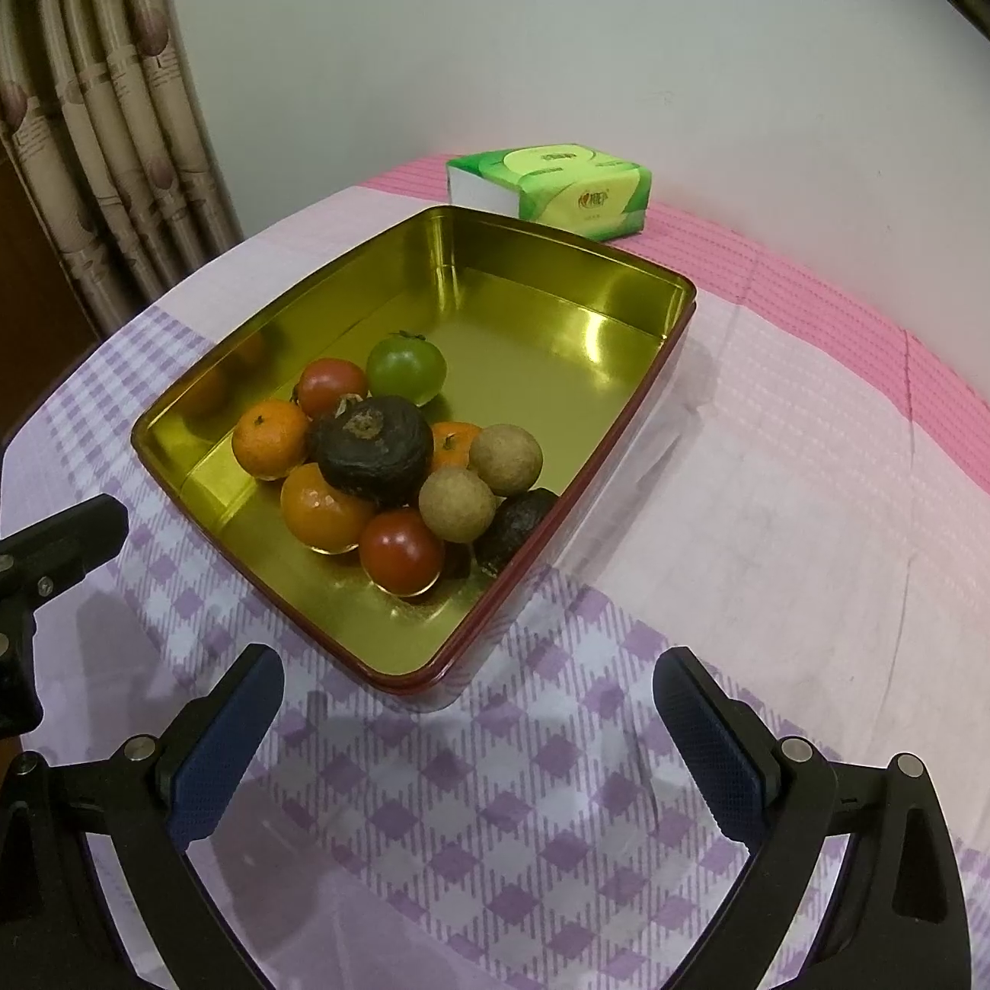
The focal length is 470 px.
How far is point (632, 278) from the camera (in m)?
0.221
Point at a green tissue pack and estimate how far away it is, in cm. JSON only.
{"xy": [593, 194], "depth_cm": 27.0}
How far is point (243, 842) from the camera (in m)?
0.130
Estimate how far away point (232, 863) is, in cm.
12.5
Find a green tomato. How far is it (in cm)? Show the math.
Position in the image: (407, 365)
Endpoints: (368, 358), (446, 377)
Apparent size = √((446 - 368)² + (377 - 358)²) = 80 px
Actual size ≈ 3.7 cm
Distance from the camera = focal length · actual size / apparent size = 470 · 3.7 / 80 = 21.7 cm
